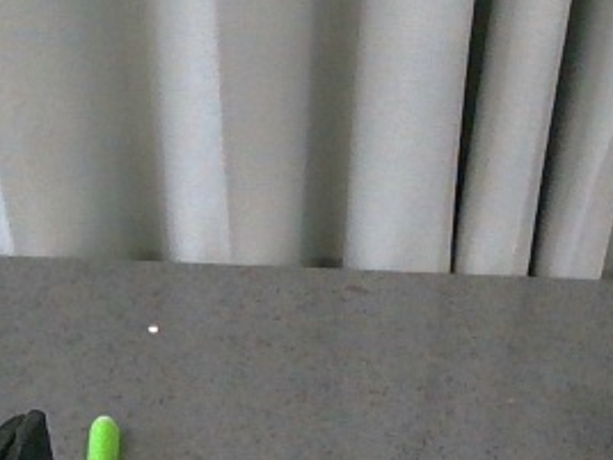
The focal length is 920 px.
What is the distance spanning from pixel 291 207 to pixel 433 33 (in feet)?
0.546

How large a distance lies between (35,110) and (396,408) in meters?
0.311

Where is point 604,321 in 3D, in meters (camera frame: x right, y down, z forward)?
(0.204, 0.063, 0.617)

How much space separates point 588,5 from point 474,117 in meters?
0.102

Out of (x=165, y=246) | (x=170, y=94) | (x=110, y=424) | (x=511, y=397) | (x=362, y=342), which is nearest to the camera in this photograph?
(x=110, y=424)

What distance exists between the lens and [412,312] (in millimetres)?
619

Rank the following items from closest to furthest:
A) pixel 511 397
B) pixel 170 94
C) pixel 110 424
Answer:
pixel 110 424 < pixel 511 397 < pixel 170 94

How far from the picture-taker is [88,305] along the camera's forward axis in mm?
616

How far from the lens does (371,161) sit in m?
0.629

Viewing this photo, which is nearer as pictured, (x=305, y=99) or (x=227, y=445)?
(x=227, y=445)

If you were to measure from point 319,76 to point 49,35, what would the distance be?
0.178 m

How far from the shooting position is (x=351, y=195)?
0.660 metres

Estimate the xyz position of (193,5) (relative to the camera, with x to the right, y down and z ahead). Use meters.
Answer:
(-0.070, -0.140, 0.577)

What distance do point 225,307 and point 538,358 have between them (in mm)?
209

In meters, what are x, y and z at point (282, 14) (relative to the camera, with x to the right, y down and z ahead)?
(-0.015, -0.136, 0.583)

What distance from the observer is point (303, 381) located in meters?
0.549

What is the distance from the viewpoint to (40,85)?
2.007 feet

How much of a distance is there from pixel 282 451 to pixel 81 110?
285 millimetres

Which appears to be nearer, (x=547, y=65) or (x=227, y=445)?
(x=227, y=445)

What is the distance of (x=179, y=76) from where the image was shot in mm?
613

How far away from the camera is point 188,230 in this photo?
0.677m

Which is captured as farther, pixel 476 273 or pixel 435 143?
pixel 476 273

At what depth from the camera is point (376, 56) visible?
1.933ft
